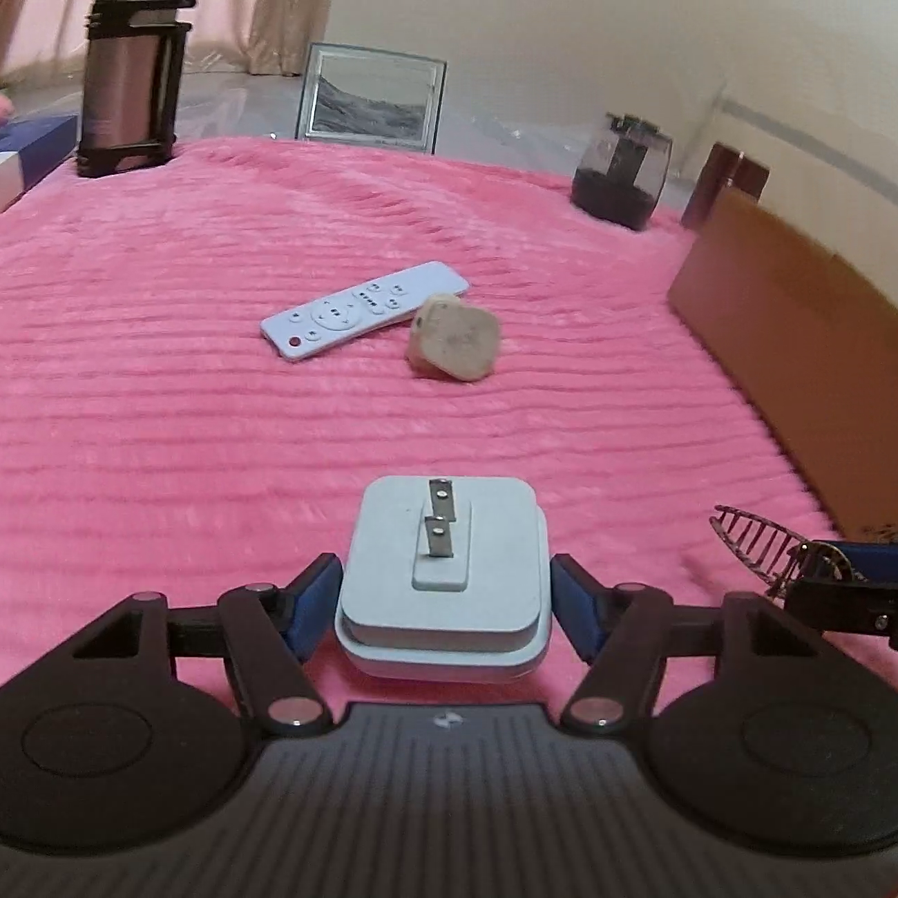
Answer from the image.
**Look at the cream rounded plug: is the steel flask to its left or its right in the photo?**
left

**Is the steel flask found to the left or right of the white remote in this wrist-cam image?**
left

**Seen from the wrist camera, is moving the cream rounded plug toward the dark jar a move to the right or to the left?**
right

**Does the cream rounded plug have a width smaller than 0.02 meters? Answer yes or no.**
No.

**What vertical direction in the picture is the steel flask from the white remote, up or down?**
up

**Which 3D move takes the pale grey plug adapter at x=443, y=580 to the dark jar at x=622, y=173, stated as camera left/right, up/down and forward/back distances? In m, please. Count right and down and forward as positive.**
[+0.24, -0.40, +0.49]

